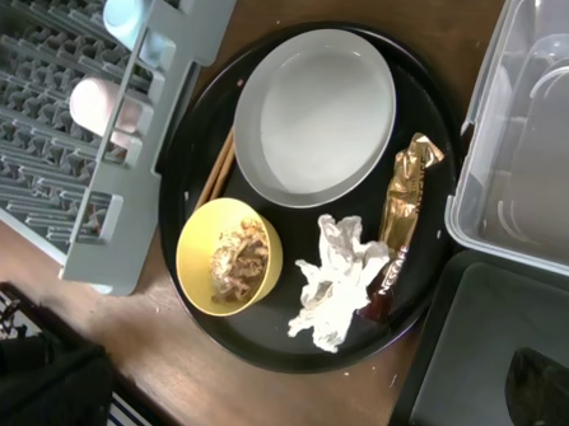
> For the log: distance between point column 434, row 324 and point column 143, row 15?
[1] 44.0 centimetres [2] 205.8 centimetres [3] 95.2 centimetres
1
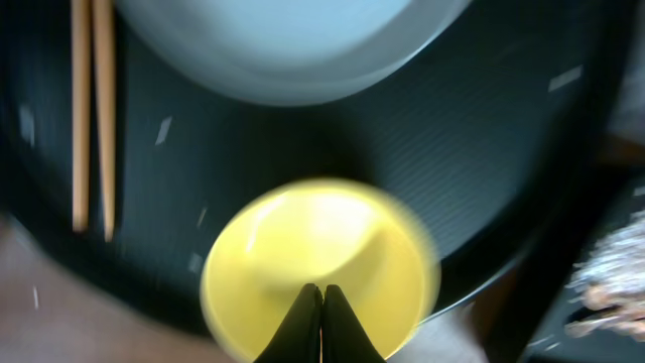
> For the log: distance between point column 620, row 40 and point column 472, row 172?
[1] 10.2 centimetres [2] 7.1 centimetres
1
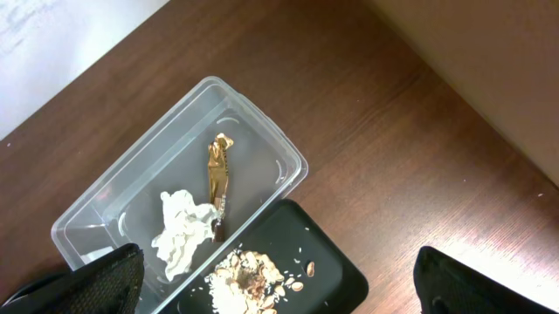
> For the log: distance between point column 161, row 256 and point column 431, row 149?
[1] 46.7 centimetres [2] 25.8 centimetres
1
